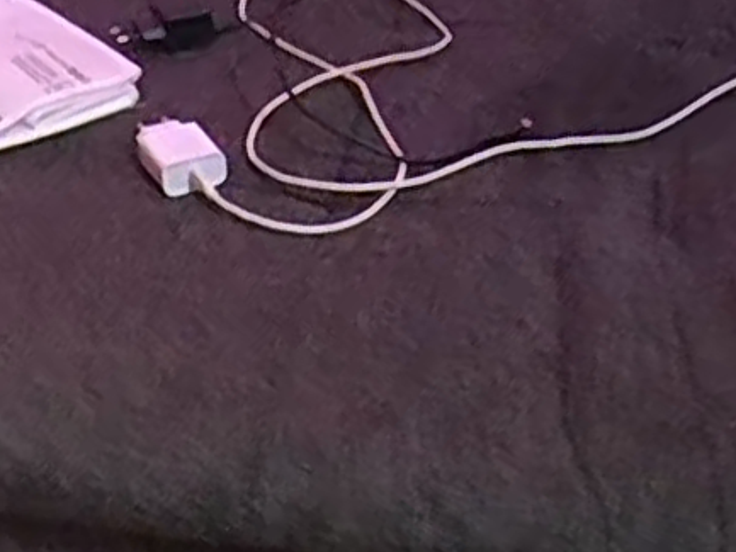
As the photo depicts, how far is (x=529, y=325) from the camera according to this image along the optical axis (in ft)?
1.75

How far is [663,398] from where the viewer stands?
1.615 ft

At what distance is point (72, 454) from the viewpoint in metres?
0.47

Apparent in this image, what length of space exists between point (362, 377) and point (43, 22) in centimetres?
47.5

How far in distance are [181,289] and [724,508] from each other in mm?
288

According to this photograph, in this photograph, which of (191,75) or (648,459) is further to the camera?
(191,75)

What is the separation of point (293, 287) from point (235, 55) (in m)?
0.31

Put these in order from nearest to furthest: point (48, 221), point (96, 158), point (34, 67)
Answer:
point (48, 221), point (96, 158), point (34, 67)

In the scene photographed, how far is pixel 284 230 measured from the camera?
60.9 cm

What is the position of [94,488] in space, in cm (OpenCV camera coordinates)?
(-12.8, 9.9, 46.4)

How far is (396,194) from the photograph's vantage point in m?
0.65

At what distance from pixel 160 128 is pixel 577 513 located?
379 mm

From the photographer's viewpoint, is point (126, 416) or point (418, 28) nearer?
point (126, 416)

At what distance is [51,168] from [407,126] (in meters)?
0.25

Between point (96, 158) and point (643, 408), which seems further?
point (96, 158)

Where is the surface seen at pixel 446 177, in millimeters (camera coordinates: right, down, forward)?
(49, -62, 660)

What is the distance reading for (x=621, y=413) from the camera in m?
0.49

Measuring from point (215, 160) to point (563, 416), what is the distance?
283 millimetres

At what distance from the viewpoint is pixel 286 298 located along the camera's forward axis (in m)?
0.54

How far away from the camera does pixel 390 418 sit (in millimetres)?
477

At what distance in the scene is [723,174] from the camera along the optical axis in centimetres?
71.5

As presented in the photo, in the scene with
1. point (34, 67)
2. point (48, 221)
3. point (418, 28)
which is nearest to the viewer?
point (48, 221)

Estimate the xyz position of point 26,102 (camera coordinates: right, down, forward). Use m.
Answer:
(-0.240, -0.121, 0.709)
